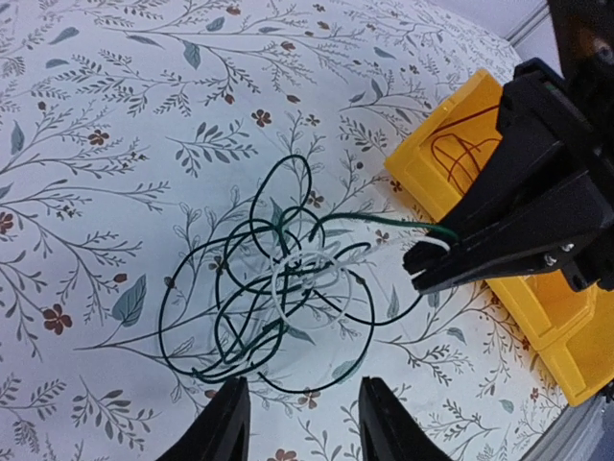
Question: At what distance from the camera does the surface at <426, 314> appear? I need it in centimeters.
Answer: 24.6 cm

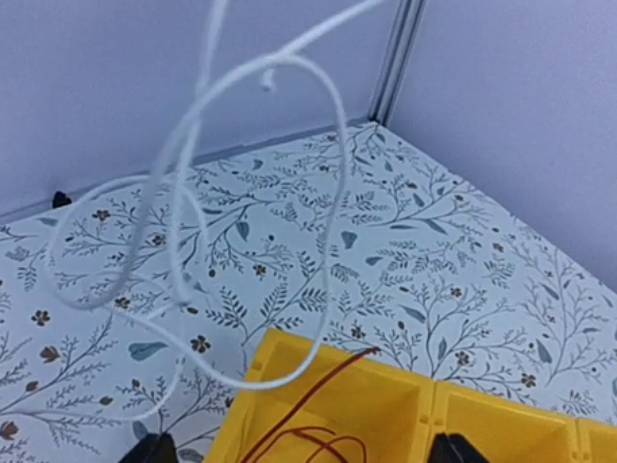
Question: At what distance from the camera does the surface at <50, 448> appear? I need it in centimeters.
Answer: 26.6 cm

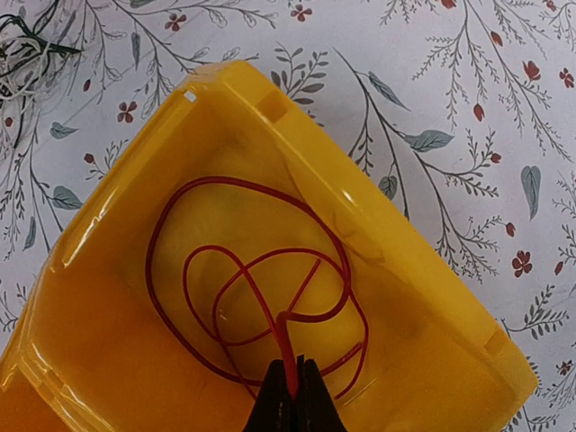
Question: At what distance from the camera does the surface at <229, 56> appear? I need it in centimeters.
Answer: 15.1 cm

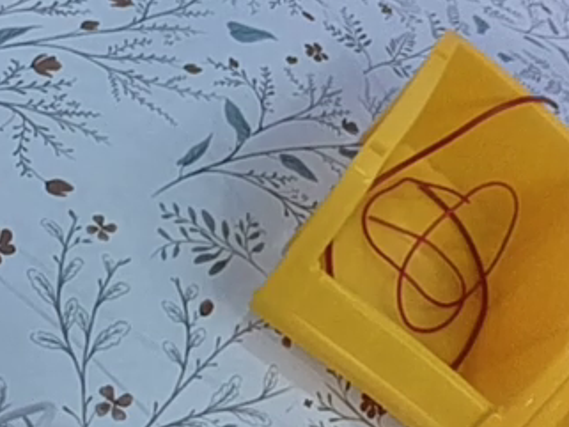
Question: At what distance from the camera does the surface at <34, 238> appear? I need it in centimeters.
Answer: 23.1 cm

